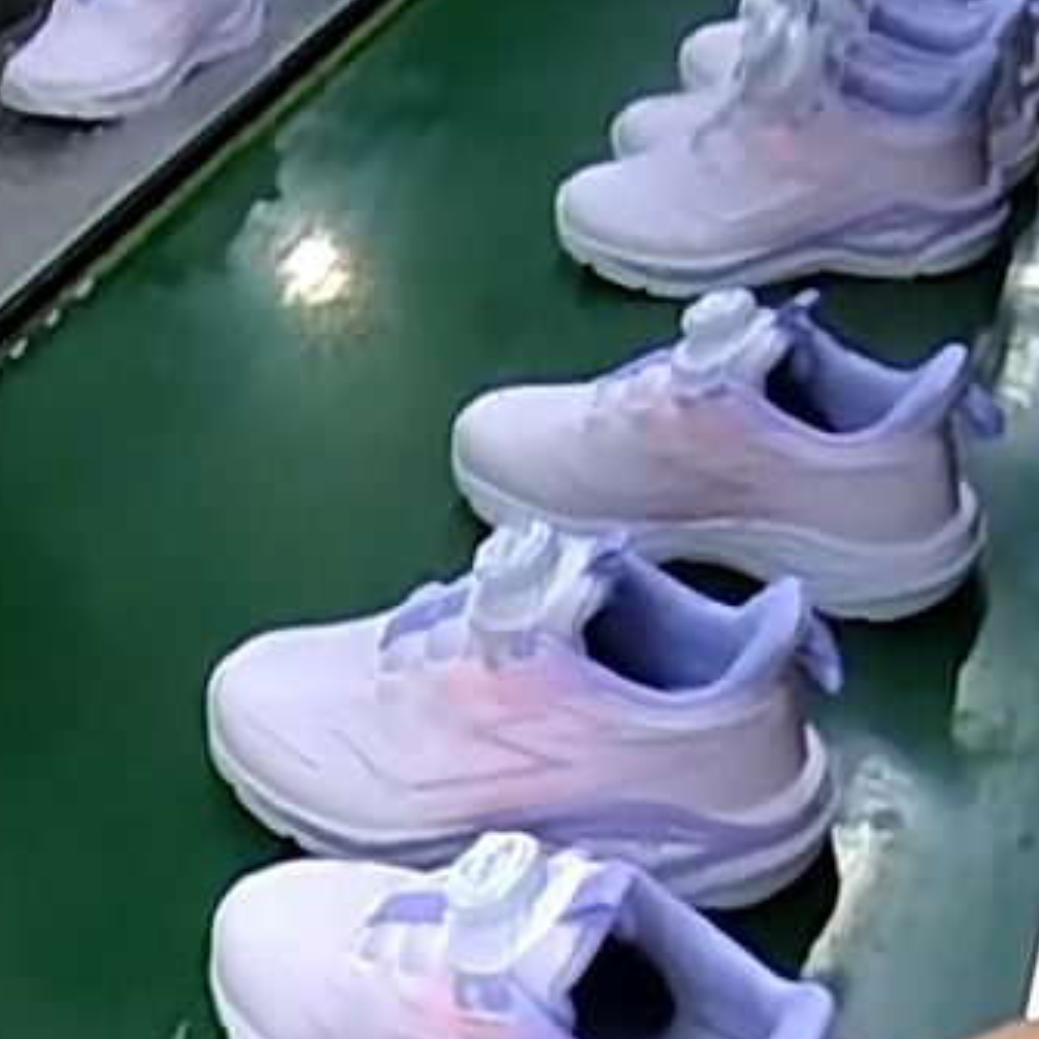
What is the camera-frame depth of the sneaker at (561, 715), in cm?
61.3
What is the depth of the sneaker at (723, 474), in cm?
74.3
